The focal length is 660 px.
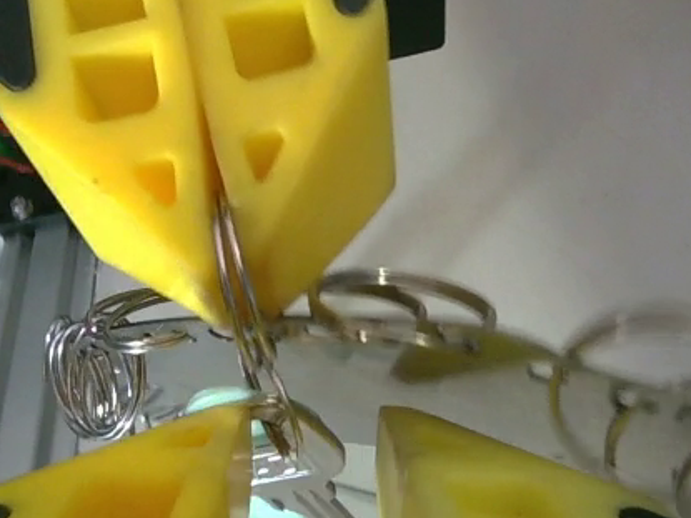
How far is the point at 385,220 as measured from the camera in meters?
0.36

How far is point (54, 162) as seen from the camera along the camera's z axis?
0.247ft

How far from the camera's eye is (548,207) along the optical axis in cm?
34.9

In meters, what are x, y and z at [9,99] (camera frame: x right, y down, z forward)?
(-0.041, -0.019, 0.076)

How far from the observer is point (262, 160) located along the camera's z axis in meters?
0.07

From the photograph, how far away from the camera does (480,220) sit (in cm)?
35.0

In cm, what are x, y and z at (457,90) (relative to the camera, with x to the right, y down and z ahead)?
(7.0, -10.6, 40.9)

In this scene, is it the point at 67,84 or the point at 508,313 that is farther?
the point at 508,313

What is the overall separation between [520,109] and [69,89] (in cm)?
35.2

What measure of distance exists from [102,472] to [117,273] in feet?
1.00

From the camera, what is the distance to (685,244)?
0.33 m

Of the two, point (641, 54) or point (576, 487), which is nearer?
point (576, 487)

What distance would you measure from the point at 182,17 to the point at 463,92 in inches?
13.74

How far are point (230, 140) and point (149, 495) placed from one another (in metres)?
0.04

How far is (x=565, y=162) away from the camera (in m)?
0.36

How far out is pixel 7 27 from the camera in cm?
7.9

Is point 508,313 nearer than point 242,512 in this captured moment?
No

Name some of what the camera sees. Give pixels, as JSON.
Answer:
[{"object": "key", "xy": [318, 493]}]
